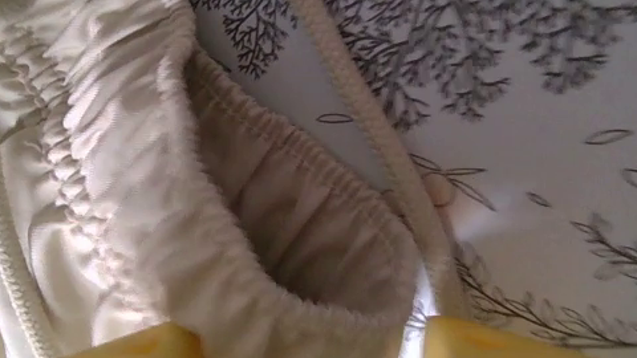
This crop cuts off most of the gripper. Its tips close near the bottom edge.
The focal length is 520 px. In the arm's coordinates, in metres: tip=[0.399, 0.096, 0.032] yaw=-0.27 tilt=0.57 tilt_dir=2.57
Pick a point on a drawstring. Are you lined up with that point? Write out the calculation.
Drawstring: at (316, 27)
Spot straight below the gripper: (313, 342)
Gap right in the picture ≈ -0.007 m
Gap up in the picture ≈ 0.055 m
Picture right, in the arm's axes = (cos(yaw), sin(yaw)) = (cos(-0.27), sin(-0.27)) = (0.964, -0.267)
Picture up, in the arm's axes = (-sin(yaw), cos(yaw)) = (0.267, 0.964)
Move = gap right · picture right + gap up · picture up = -0.007 · (0.964, -0.267) + 0.055 · (0.267, 0.964) = (0.008, 0.055) m
New position = tip + move = (0.399, 0.096) + (0.008, 0.055) = (0.407, 0.151) m
Length of the move = √(0.008² + 0.055²) = 0.056 m
Lined up (within 0.02 m)? 0.056 ≥ 0.02, so no
